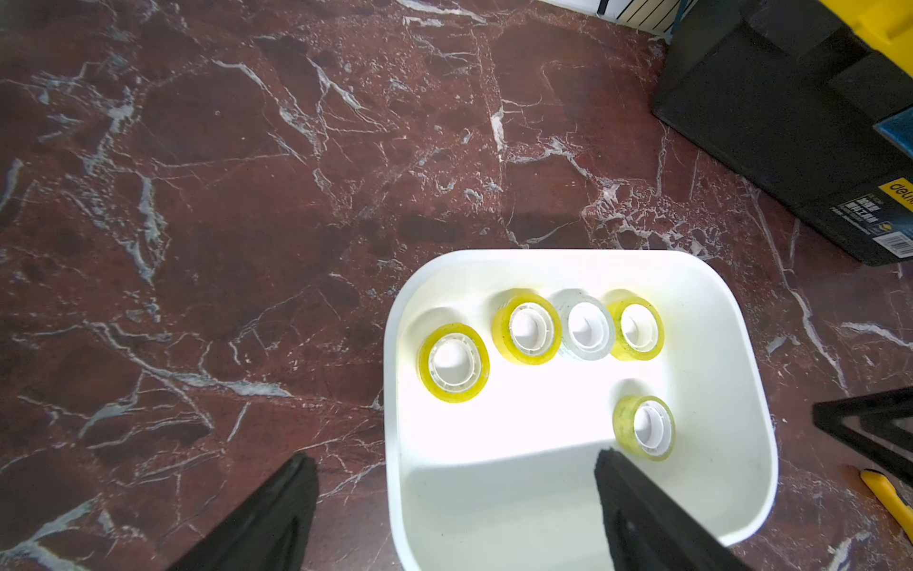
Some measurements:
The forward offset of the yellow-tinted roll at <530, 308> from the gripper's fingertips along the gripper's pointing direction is 14.4 centimeters.
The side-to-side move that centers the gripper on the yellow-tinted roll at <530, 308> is 5.6 centimeters right.
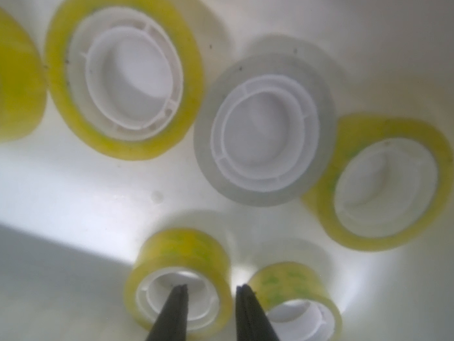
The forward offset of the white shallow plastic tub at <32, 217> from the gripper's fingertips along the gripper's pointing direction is 1.9 centimeters.
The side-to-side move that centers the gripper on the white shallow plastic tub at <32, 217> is 8.4 centimeters left.
